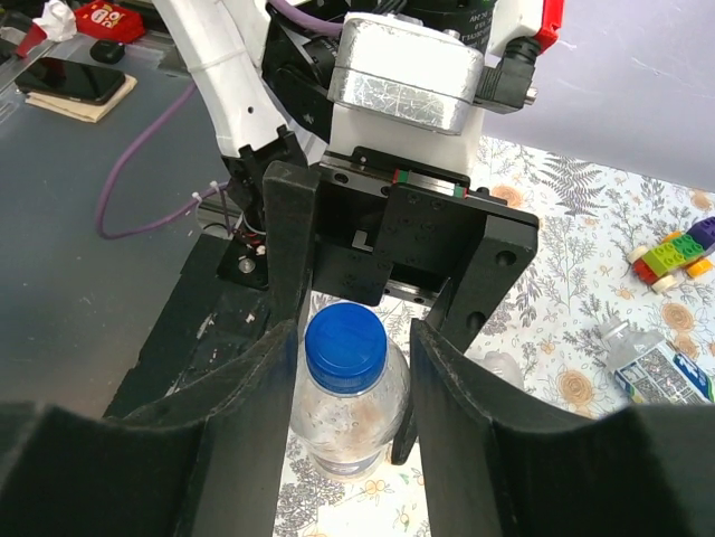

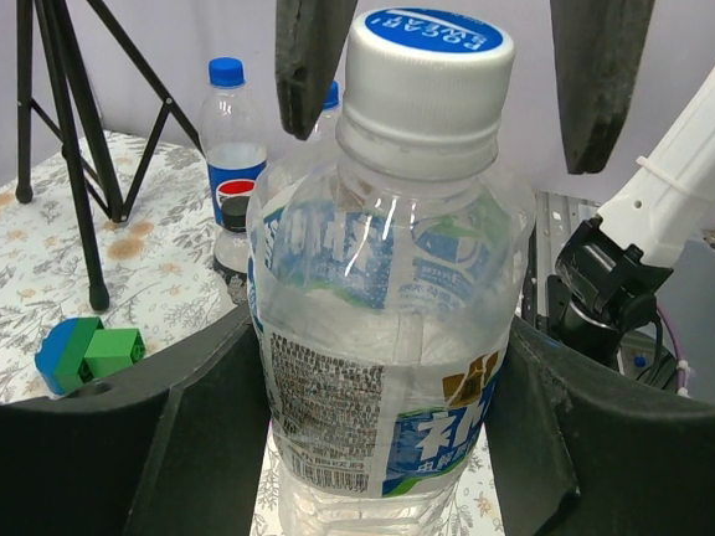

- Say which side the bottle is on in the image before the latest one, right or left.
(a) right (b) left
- a
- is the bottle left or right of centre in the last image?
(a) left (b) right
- a
